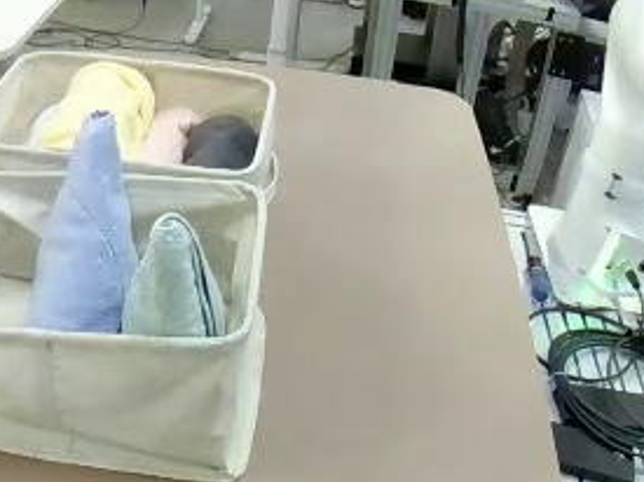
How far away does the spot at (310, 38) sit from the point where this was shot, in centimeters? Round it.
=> roughly 392cm
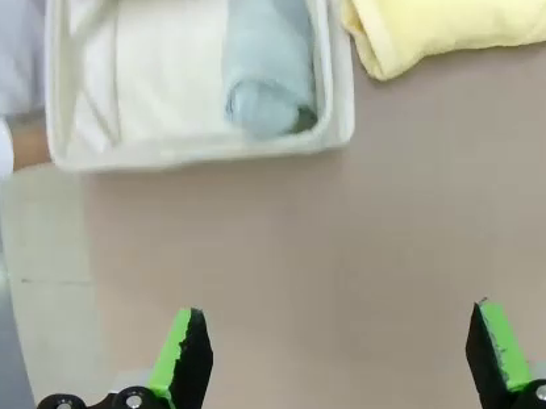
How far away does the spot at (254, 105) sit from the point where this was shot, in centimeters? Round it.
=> roughly 31cm
